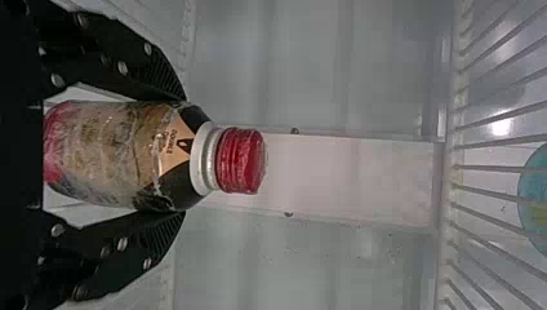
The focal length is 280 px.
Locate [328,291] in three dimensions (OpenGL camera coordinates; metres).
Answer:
(0.055, -0.150, -0.305)

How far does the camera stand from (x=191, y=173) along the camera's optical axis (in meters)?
0.146

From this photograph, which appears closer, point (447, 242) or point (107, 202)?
point (107, 202)

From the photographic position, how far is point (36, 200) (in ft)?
0.262

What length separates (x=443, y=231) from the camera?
0.254 meters

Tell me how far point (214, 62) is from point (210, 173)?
0.728 feet

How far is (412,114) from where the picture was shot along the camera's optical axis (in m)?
0.284

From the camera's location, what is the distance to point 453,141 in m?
0.250

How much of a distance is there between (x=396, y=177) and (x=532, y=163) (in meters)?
0.129

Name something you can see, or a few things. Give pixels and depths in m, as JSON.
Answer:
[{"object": "dark red-capped bottle", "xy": [121, 155], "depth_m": 0.144}]

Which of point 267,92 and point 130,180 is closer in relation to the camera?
point 130,180

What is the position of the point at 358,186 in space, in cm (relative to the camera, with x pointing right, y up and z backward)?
(8.2, -3.4, -28.7)

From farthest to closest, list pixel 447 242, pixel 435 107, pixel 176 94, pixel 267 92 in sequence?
pixel 267 92 → pixel 435 107 → pixel 447 242 → pixel 176 94

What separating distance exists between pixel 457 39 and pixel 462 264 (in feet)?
0.647

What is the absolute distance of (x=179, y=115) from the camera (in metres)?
0.150

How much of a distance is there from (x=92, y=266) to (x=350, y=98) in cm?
26.4

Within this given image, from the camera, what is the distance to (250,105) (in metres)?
0.324

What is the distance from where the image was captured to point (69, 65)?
0.338 ft
